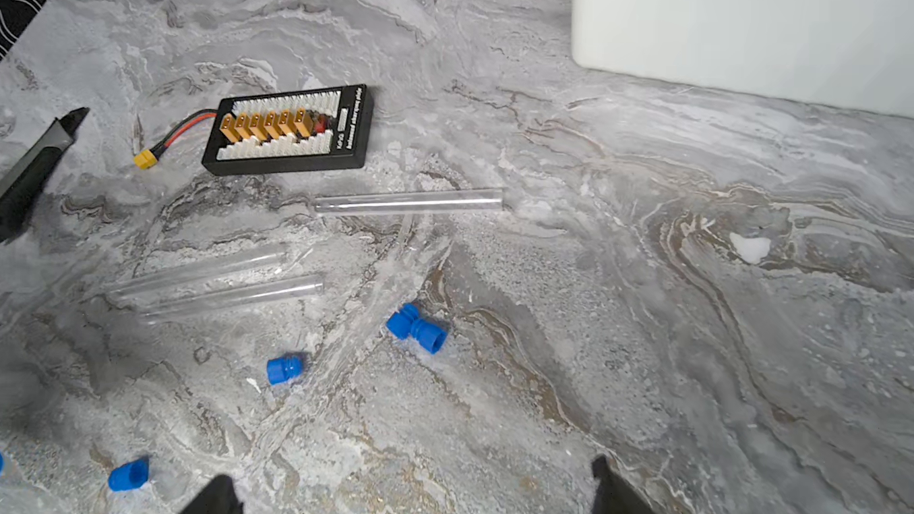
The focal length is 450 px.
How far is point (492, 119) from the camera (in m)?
0.361
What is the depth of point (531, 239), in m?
0.311
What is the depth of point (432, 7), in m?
0.433
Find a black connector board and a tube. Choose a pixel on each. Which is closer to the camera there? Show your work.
Black connector board: pixel (300, 131), depth ≈ 37.8 cm
Tube: pixel (471, 198), depth ≈ 33.4 cm
Depths: 33.4 < 37.8
Answer: tube
